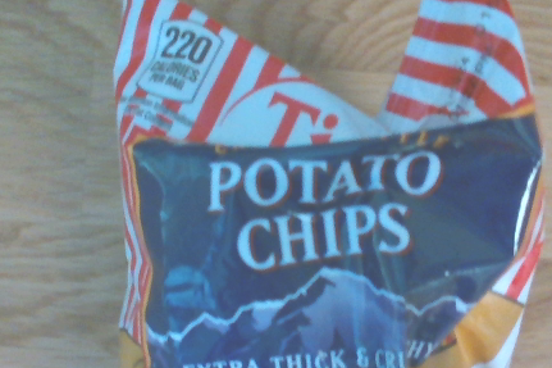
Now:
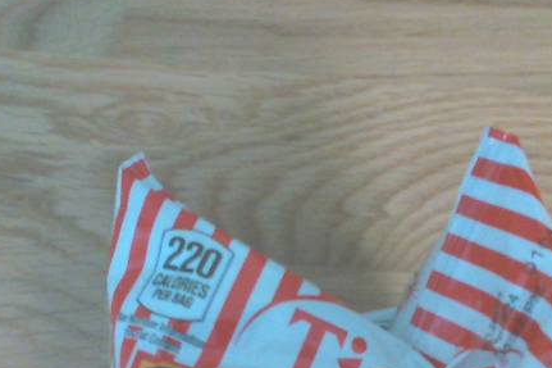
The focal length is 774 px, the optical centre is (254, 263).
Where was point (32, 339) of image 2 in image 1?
[26, 121]
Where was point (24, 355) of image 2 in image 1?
[19, 135]
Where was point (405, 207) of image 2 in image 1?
[364, 13]
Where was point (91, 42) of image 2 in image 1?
out of view
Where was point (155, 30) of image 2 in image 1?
out of view
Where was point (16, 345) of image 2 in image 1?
[11, 126]
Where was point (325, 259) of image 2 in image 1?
[291, 58]
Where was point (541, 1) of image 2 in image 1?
out of view
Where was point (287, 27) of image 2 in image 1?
out of view
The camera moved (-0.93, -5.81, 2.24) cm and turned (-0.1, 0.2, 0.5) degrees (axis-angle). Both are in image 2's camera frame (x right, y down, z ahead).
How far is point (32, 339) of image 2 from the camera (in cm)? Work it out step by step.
Same point in image 1: (26, 121)
Lens distortion: small
With the camera's turn undone = (26, 121) rotated by (0.1, -0.2, -0.5) degrees = (22, 121)
Parallax in y = 121 - 339 = -218 px
Pixels from centre = 121 - 263 = -142 px
Depth = (focal length * move down - pixels from centre * move ahead) / parallax = (774 * (-5.81) - (-142) * 2.24) / (-218) = (-4496.94 - (-318.08)) / (-218) = -4178.86 / (-218) = 19.2 cm
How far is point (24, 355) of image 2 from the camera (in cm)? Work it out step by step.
Same point in image 1: (19, 135)
Lens distortion: small
With the camera's turn undone = (19, 135) rotated by (0.1, -0.2, -0.5) degrees = (15, 136)
Parallax in y = 136 - 355 = -219 px
Pixels from centre = 136 - 263 = -127 px
Depth = (focal length * move down - pixels from centre * move ahead) / parallax = (774 * (-5.81) - (-127) * 2.24) / (-219) = (-4496.94 - (-284.48)) / (-219) = -4212.46 / (-219) = 19.2 cm
